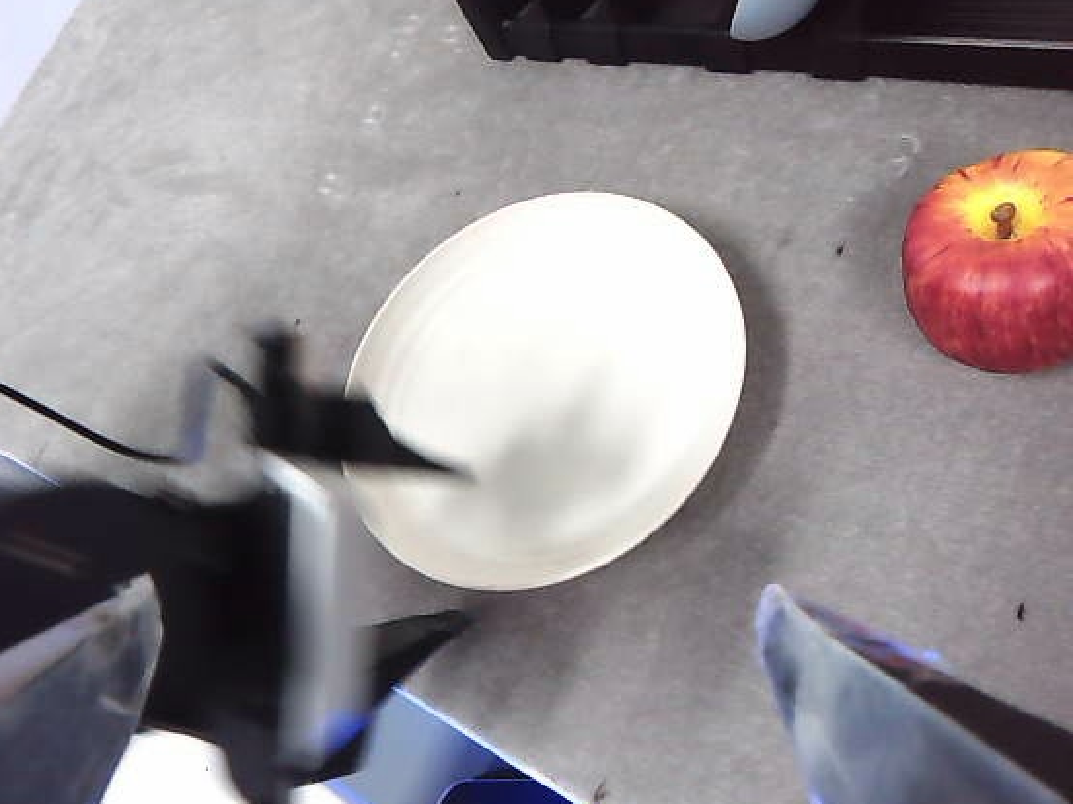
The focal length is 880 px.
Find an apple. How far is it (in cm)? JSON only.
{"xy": [996, 261], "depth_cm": 28.8}
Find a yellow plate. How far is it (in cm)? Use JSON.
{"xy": [569, 368], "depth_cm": 42.6}
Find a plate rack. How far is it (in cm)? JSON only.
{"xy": [665, 26], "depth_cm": 44.9}
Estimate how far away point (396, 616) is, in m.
0.420
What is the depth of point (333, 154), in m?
0.571
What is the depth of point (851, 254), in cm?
38.0
